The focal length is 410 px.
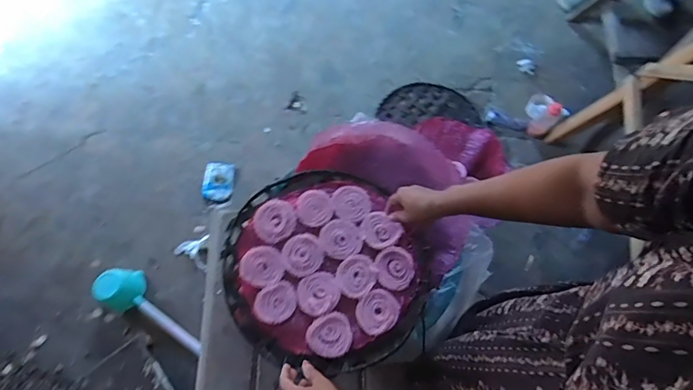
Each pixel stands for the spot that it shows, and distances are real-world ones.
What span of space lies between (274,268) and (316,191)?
0.181 meters

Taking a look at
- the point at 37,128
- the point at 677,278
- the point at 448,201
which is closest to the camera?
the point at 677,278

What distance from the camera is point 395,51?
1.592 m

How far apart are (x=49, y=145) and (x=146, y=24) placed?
23.32 inches

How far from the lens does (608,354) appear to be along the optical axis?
31.9cm

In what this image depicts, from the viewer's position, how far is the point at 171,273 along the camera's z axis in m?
1.351

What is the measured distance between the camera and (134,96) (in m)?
1.566

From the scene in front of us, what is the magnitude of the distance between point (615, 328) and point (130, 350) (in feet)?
4.024

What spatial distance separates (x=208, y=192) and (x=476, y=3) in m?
1.309

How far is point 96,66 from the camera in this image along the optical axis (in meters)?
1.633

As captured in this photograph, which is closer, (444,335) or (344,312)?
(344,312)

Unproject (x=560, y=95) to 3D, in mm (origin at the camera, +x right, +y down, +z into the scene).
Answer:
(868, -401, 1659)

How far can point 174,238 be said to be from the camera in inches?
55.59

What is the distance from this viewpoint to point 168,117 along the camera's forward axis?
147.7 centimetres

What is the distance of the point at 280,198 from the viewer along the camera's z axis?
861 mm

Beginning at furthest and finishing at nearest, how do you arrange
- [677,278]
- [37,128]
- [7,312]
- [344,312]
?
[37,128] > [7,312] > [344,312] > [677,278]

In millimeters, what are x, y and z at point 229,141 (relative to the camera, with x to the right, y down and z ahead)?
(-432, -198, 1506)

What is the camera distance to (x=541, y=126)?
1.493 m

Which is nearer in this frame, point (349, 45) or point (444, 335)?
point (444, 335)

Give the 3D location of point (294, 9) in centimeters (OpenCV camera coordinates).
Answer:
(-20.8, -74.6, 164.9)

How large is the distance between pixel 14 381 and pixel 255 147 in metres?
1.050

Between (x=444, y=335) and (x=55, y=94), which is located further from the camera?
(x=55, y=94)

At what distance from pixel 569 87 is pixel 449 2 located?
0.600 metres
